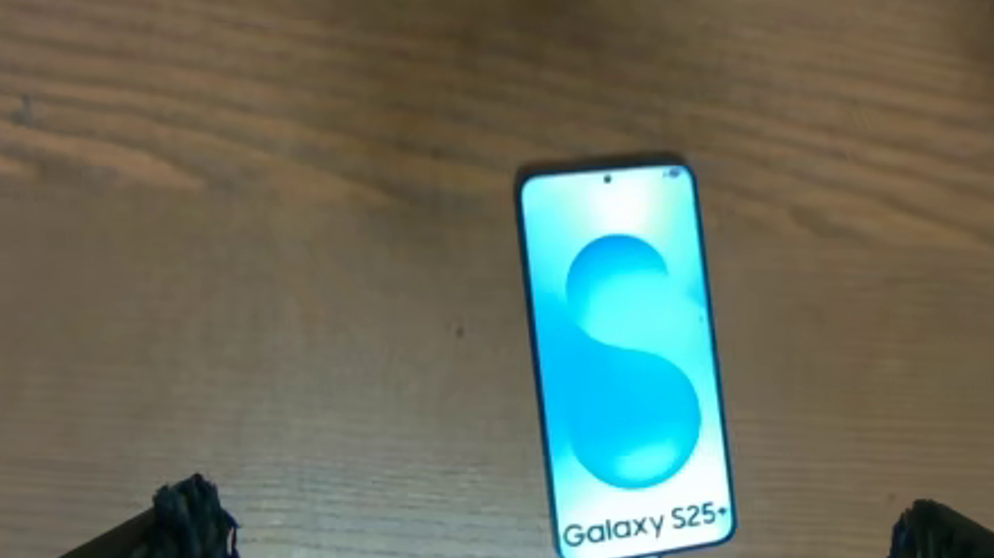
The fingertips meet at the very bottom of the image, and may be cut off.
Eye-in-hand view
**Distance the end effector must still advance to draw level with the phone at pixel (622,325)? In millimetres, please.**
Something like 189mm.

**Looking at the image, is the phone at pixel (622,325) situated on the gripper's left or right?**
For the phone at pixel (622,325), it's right.

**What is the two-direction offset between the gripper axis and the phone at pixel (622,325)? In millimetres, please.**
It's 26mm right and 73mm down in the gripper's frame.

